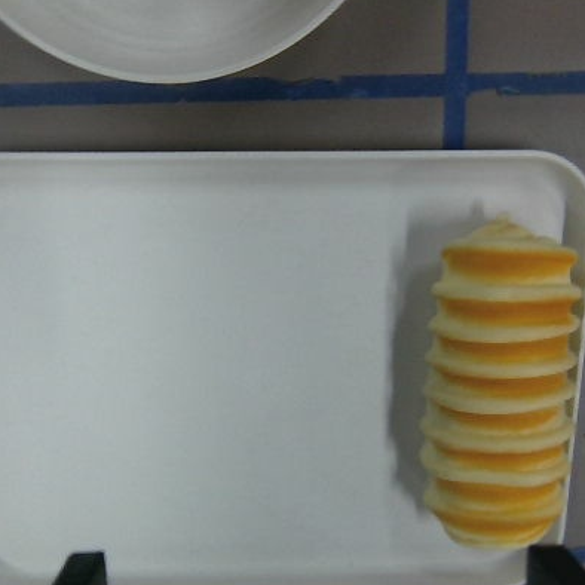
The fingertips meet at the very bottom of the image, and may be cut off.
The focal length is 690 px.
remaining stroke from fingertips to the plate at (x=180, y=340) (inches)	7.1
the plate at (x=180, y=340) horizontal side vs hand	left
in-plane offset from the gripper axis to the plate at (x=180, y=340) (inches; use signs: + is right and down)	(-2.0, -1.0)
